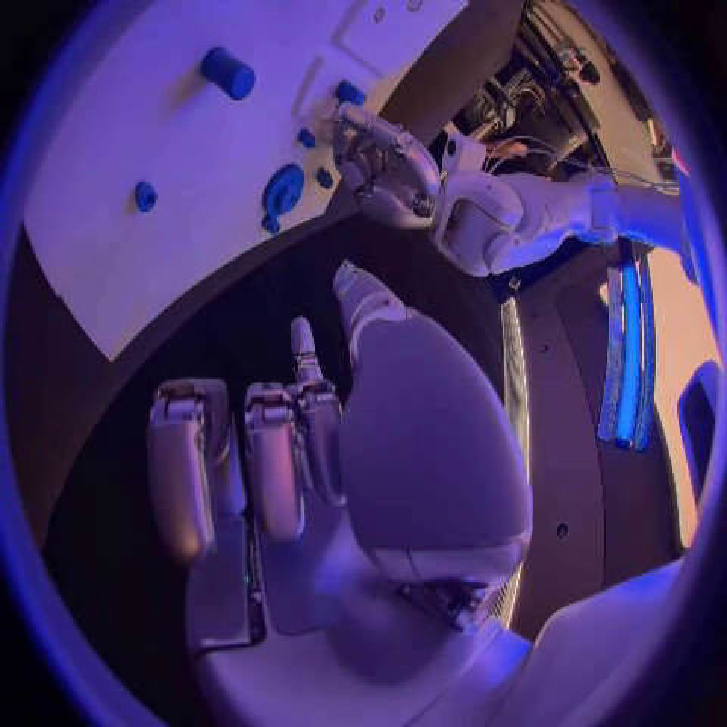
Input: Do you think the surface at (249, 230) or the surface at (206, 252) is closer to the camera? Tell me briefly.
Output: Going with the surface at (206, 252).
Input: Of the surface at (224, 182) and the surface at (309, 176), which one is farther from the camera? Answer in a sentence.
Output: The surface at (309, 176) is more distant.
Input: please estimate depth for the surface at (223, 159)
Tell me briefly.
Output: Around 11.6 cm.
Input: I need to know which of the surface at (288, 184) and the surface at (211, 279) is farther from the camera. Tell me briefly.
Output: The surface at (211, 279), by depth.
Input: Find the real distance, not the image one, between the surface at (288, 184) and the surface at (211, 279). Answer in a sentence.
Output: My estimate is 15.8 cm.
